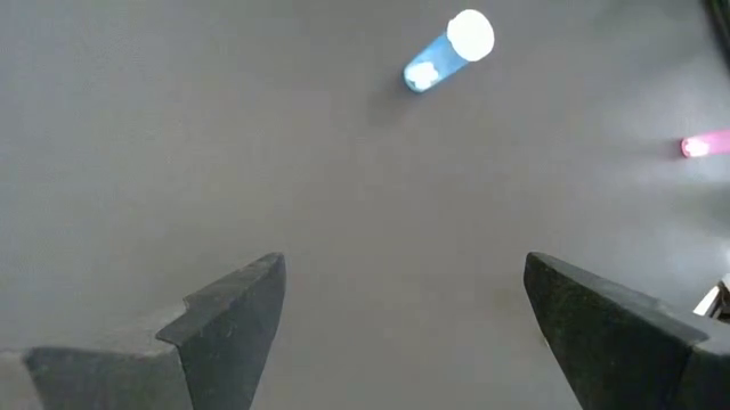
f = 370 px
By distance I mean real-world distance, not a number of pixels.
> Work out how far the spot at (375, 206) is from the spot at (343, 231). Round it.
About 0.03m, straight-line.
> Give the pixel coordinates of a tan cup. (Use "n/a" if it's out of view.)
n/a
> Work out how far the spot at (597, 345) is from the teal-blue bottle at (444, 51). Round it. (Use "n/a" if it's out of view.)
Roughly 0.18m.
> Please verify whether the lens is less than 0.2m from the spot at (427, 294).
no
